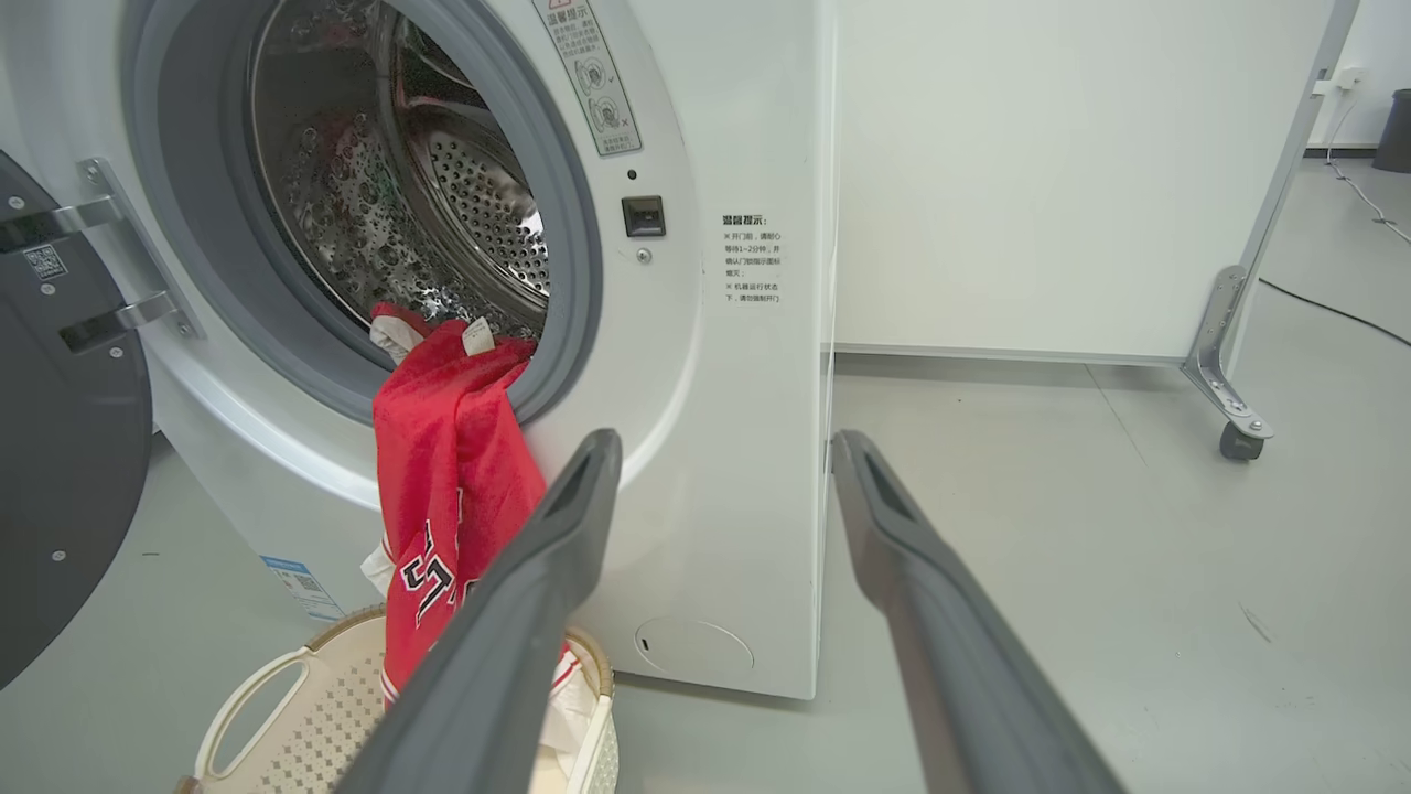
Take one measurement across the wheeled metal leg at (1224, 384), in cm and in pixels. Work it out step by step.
Physical size ~ 24.4 cm
Endpoints: (1210, 296), (1236, 459)
Size in the image = sqrt((1236 - 1210)**2 + (459 - 296)**2) = 165 px
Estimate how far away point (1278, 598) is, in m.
0.572
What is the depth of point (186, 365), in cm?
42.6
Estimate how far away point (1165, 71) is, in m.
0.636
